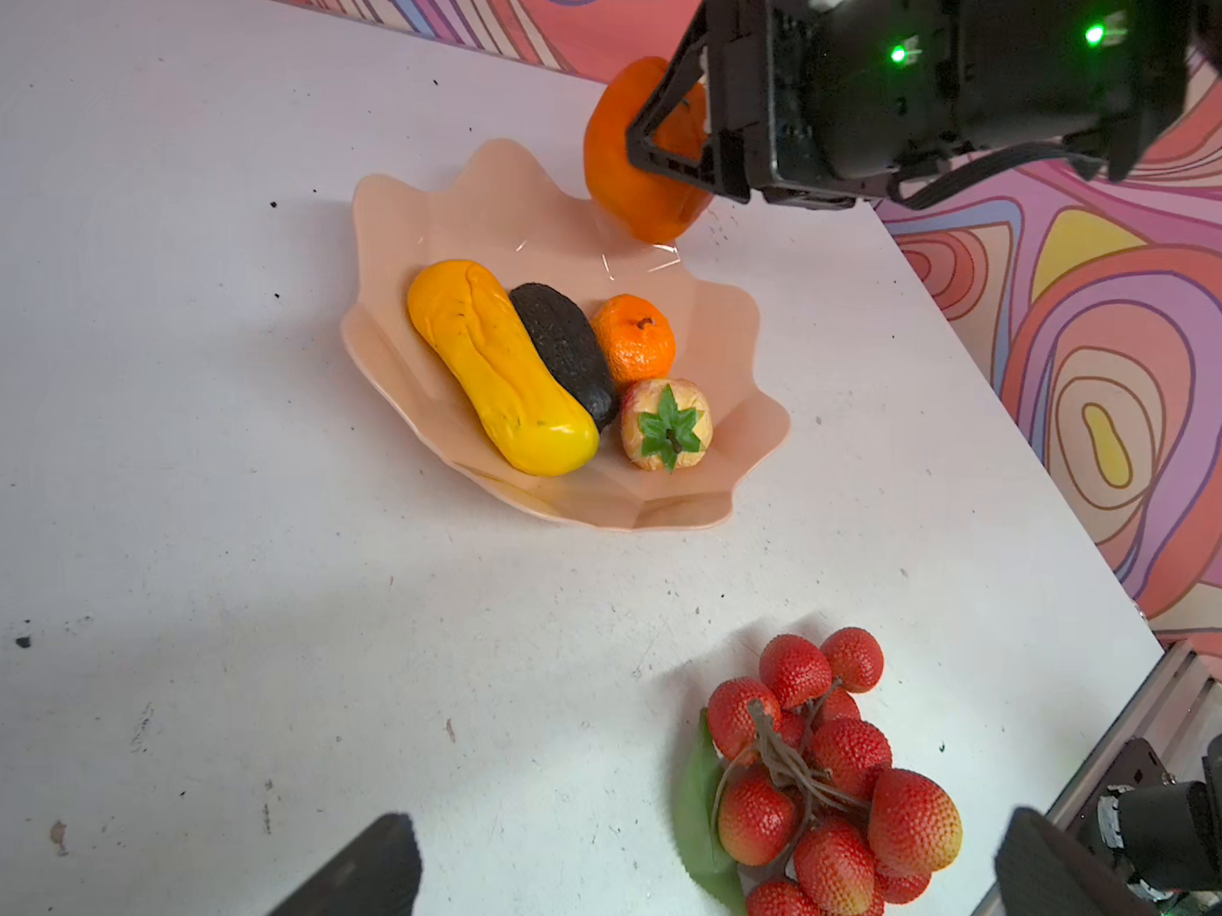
Is the yellow elongated fruit at [462, 315] narrower than 100 millimetres or not?
yes

Keeping the yellow elongated fruit at [462, 315] where it is, which way must the large orange at [655, 206] be moved to reach it, right or left?
left

